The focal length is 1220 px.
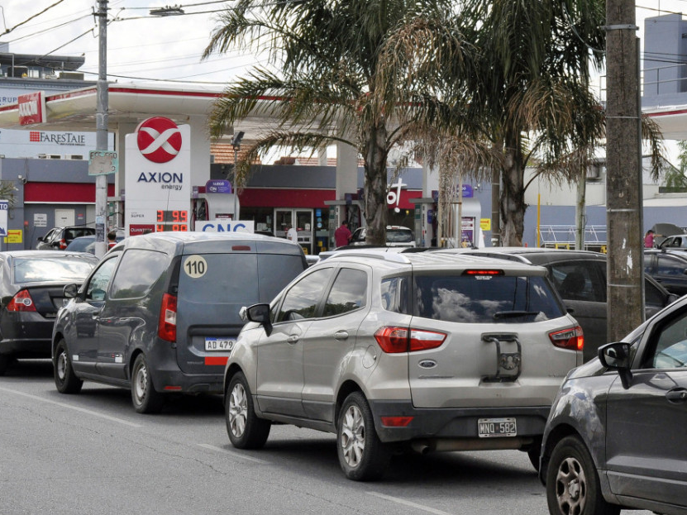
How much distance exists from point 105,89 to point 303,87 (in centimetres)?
489

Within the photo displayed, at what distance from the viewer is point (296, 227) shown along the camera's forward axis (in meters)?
51.9

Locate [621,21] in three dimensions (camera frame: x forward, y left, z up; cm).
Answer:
(1166, -268, 228)

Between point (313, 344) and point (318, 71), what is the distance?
49.0 ft

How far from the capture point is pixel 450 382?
8.73 m

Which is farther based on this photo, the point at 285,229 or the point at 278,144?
the point at 285,229

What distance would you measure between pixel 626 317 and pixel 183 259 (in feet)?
14.8

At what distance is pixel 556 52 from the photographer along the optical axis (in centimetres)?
1987

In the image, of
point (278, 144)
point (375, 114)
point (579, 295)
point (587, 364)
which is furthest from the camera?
point (278, 144)

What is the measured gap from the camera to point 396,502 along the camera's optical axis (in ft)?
27.6

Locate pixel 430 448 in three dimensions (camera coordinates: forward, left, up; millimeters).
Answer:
(8875, -633, -1392)

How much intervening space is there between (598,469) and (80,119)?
1637 inches

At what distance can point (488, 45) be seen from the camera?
19.6 m

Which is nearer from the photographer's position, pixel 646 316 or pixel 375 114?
pixel 646 316

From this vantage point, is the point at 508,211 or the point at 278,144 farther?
the point at 278,144

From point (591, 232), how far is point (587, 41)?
48488mm

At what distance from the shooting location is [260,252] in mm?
12922

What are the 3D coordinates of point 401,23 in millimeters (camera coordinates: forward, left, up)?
(20078, -954, 3857)

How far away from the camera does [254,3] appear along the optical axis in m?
23.9

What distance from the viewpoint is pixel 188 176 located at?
2161 centimetres

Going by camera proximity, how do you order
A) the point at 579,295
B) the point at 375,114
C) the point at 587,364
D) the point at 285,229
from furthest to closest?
the point at 285,229 > the point at 375,114 > the point at 579,295 > the point at 587,364

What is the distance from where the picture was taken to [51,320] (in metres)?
16.9

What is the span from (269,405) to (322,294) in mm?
1147
